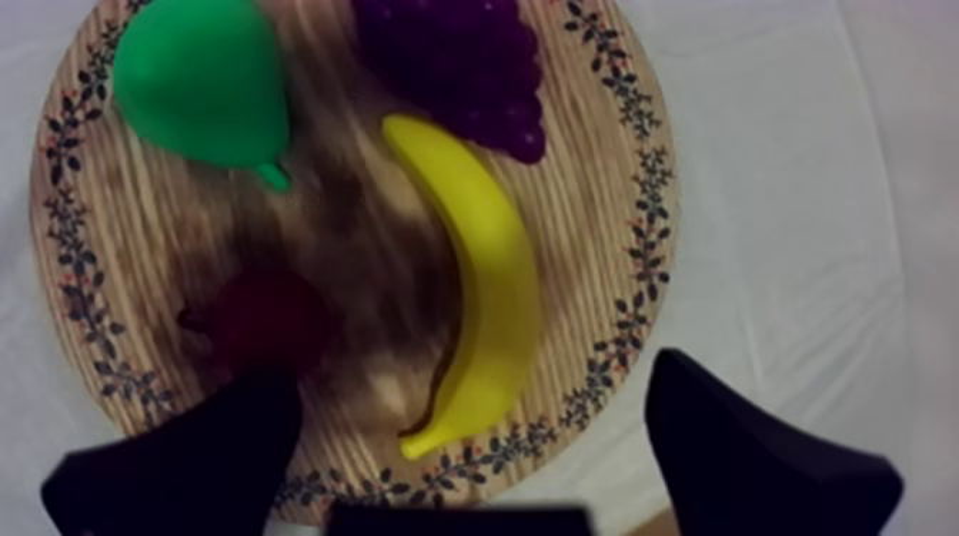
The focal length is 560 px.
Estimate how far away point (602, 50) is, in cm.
24.9
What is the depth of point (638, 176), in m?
0.26
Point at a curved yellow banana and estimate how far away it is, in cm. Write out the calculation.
Location: (487, 375)
Edge pixels: (457, 140), (474, 434)
Size in the image = sqrt((474 - 457)^2 + (434 - 140)^2) = 294 px
Real size: about 12.2 cm
Depth = focal length * real size / size in the image = 560 * 12.2 / 294 = 23.2 cm
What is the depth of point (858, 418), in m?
0.37
